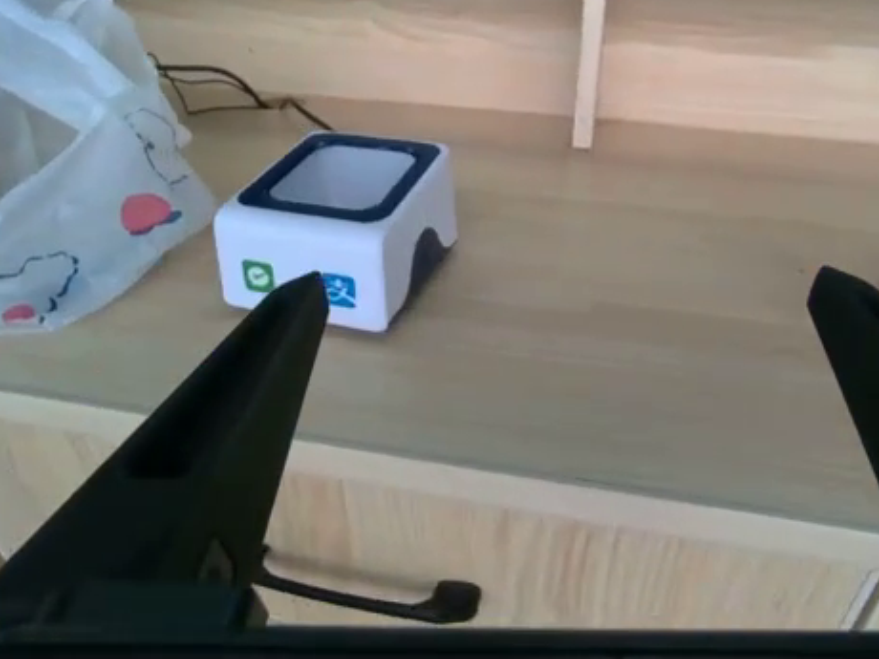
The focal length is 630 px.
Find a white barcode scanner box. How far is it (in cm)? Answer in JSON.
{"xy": [344, 212], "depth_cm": 32.1}
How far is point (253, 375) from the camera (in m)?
0.091
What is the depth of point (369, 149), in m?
0.376
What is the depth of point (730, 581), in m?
0.308
